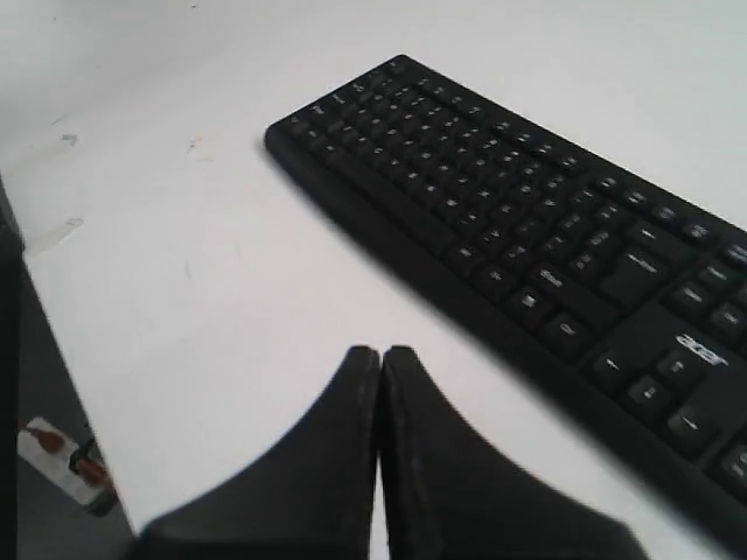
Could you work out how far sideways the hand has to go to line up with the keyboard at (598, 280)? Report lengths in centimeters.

right: 11.4 centimeters

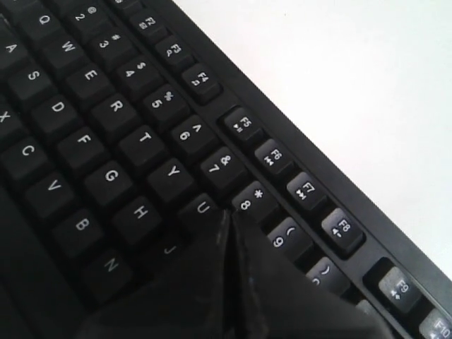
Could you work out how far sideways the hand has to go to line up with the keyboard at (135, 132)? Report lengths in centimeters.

left: 3.8 centimeters

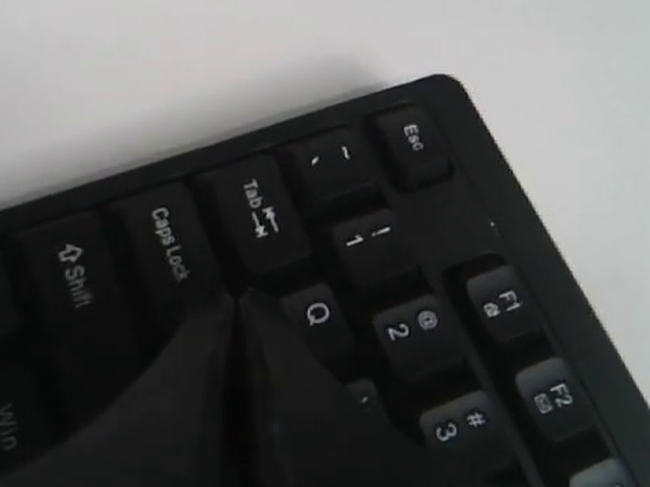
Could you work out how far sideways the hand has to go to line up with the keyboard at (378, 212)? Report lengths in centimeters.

right: 3.0 centimeters

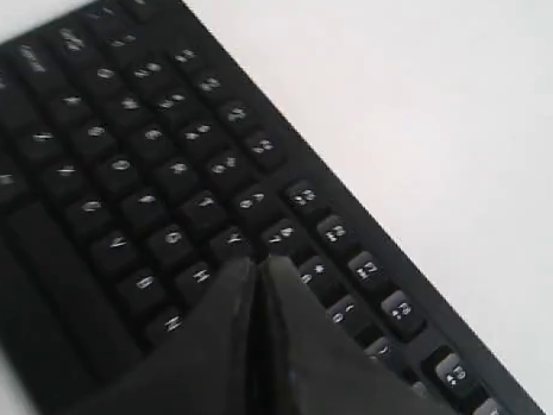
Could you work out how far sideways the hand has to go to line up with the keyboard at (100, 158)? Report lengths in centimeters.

left: 6.1 centimeters

